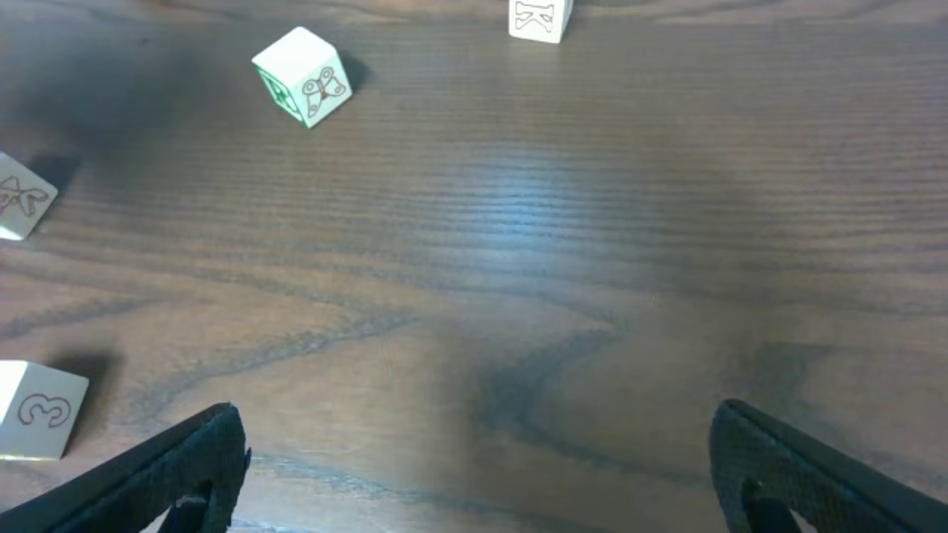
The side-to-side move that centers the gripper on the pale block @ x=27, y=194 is 21.5cm to the left.
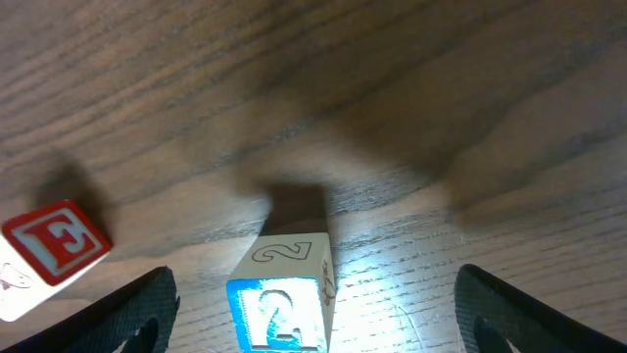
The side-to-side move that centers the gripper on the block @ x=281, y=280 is 0.8cm to the left.
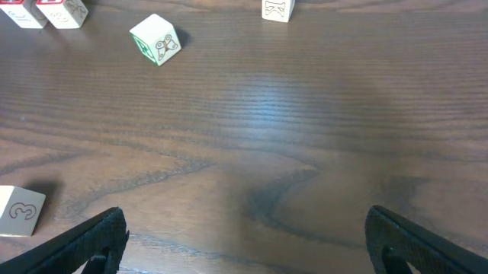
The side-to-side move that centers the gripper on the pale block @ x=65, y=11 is 18.7cm to the left.
